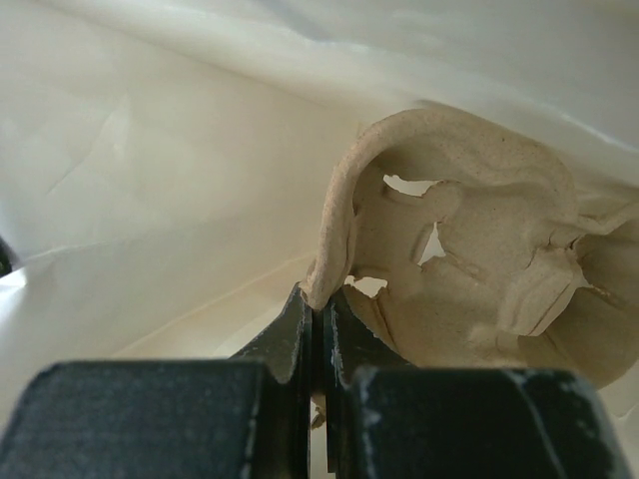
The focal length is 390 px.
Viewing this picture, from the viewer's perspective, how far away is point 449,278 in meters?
0.15

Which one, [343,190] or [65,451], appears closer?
[65,451]

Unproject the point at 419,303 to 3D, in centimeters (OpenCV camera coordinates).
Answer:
(3.7, 2.4, 15.2)

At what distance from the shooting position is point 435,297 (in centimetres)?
15.1

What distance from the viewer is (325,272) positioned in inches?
4.41

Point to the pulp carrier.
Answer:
(469, 249)

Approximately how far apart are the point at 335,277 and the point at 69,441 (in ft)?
0.30

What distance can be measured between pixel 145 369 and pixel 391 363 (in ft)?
0.17

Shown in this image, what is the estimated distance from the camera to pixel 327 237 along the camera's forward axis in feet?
0.36

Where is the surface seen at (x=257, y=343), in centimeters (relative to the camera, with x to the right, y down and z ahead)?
(-1.5, 2.3, 8.7)

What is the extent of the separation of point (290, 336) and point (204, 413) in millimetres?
61

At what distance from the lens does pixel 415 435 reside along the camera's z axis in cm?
3.0

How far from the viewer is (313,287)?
0.11 m

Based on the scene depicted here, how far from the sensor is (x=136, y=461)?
29 millimetres

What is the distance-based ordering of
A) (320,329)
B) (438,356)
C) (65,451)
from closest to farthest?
(65,451) → (320,329) → (438,356)

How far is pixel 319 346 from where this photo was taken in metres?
0.09

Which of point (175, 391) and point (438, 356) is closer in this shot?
point (175, 391)
